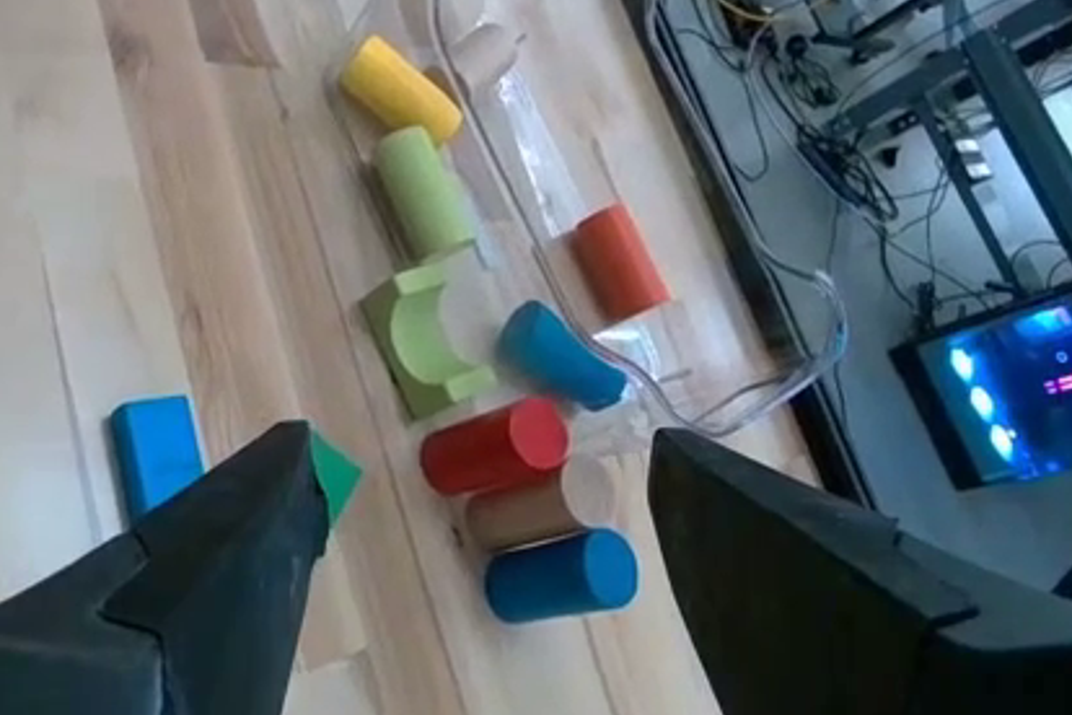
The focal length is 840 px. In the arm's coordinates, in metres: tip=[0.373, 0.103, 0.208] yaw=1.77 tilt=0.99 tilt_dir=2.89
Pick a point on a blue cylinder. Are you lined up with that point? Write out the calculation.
Blue cylinder: pixel (558, 578)
Going straight down, the gripper lands at: (87, 636)
Error right in the picture: about 0.166 m
Error up in the picture: about 0.029 m
Picture right, in the arm's axes = (cos(yaw), sin(yaw)) = (cos(1.77), sin(1.77)) = (-0.198, 0.980)
Picture up, in the arm's axes = (-sin(yaw), cos(yaw)) = (-0.980, -0.198)
Move = error right * picture right + error up * picture up = 0.166 * (-0.198, 0.980) + 0.029 * (-0.980, -0.198) = (-0.061, 0.157) m
Goal = tip + move = (0.373, 0.103) + (-0.061, 0.157) = (0.312, 0.260) m
Length of the move = sqrt((-0.061)^2 + 0.157^2) = 0.168 m
Lined up (within 0.02 m)? 0.168 >= 0.02, so no
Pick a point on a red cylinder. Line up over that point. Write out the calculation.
Red cylinder: pixel (493, 446)
Going straight down, the gripper lands at: (87, 636)
Error right in the picture: about 0.133 m
Error up in the picture: about 0.076 m
Picture right, in the arm's axes = (cos(yaw), sin(yaw)) = (cos(1.77), sin(1.77)) = (-0.198, 0.980)
Picture up, in the arm's axes = (-sin(yaw), cos(yaw)) = (-0.980, -0.198)
Move = error right * picture right + error up * picture up = 0.133 * (-0.198, 0.980) + 0.076 * (-0.980, -0.198) = (-0.101, 0.115) m
Goal = tip + move = (0.373, 0.103) + (-0.101, 0.115) = (0.272, 0.218) m
Length of the move = sqrt((-0.101)^2 + 0.115^2) = 0.153 m
Lined up already (within 0.02 m)? 0.153 >= 0.02, so no
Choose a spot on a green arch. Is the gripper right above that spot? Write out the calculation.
Green arch: pixel (425, 338)
Going straight down, the gripper lands at: (87, 636)
Error right in the picture: about 0.121 m
Error up in the picture: about 0.134 m
Picture right, in the arm's axes = (cos(yaw), sin(yaw)) = (cos(1.77), sin(1.77)) = (-0.198, 0.980)
Picture up, in the arm's axes = (-sin(yaw), cos(yaw)) = (-0.980, -0.198)
Move = error right * picture right + error up * picture up = 0.121 * (-0.198, 0.980) + 0.134 * (-0.980, -0.198) = (-0.155, 0.092) m
Goal = tip + move = (0.373, 0.103) + (-0.155, 0.092) = (0.218, 0.195) m
Length of the move = sqrt((-0.155)^2 + 0.092^2) = 0.180 m
Lined up (within 0.02 m)? 0.180 >= 0.02, so no
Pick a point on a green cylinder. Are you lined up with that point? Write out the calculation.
Green cylinder: pixel (420, 187)
Going straight down, the gripper lands at: (87, 636)
Error right in the picture: about 0.108 m
Error up in the picture: about 0.201 m
Picture right, in the arm's axes = (cos(yaw), sin(yaw)) = (cos(1.77), sin(1.77)) = (-0.198, 0.980)
Picture up, in the arm's axes = (-sin(yaw), cos(yaw)) = (-0.980, -0.198)
Move = error right * picture right + error up * picture up = 0.108 * (-0.198, 0.980) + 0.201 * (-0.980, -0.198) = (-0.218, 0.066) m
Goal = tip + move = (0.373, 0.103) + (-0.218, 0.066) = (0.155, 0.169) m
Length of the move = sqrt((-0.218)^2 + 0.066^2) = 0.228 m
Lined up (within 0.02 m)? 0.228 >= 0.02, so no
